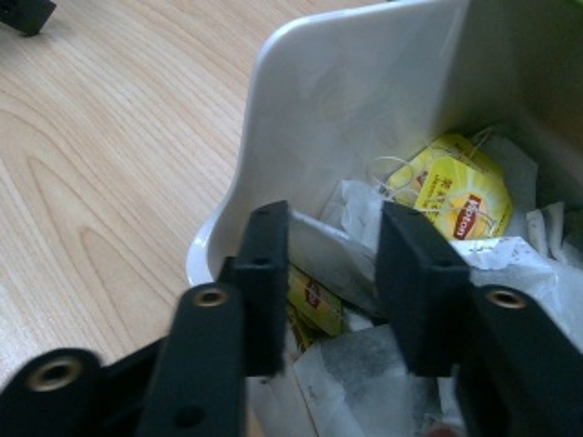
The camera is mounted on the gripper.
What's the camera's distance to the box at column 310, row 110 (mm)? 96 millimetres
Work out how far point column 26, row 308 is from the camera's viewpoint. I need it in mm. 151 millimetres
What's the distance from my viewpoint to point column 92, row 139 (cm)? 19.9 centimetres
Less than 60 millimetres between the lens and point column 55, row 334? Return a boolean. False
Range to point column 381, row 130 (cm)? 11.8 centimetres
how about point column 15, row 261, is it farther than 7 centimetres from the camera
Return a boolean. True
